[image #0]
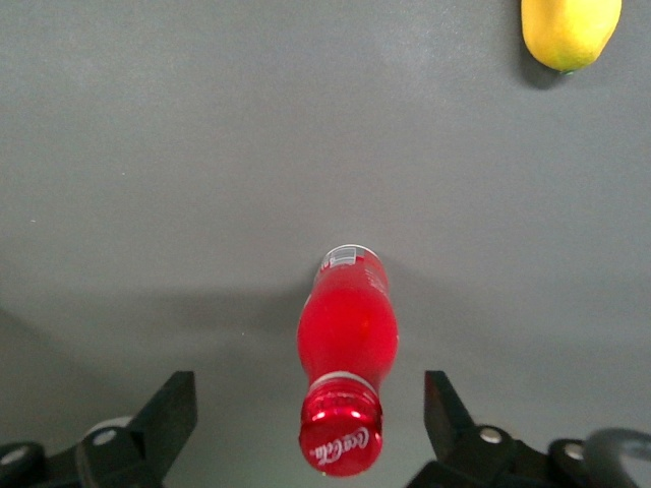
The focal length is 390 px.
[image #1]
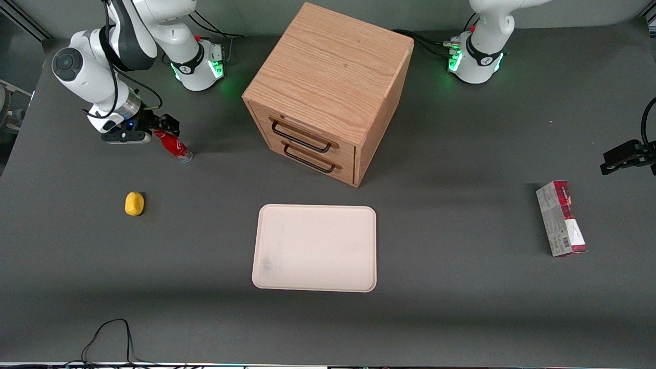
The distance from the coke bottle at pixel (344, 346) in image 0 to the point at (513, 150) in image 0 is 20.7 centimetres.
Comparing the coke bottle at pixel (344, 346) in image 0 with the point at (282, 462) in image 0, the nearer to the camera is the coke bottle at pixel (344, 346) in image 0.
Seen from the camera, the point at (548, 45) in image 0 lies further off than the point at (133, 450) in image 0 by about 14.9 centimetres.
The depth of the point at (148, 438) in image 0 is 10.6 centimetres.
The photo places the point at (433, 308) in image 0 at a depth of 30.5 centimetres.
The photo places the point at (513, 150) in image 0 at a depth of 27.9 centimetres.
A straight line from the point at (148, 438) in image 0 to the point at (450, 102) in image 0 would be 26.4 centimetres long.
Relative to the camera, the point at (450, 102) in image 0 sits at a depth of 27.4 centimetres.
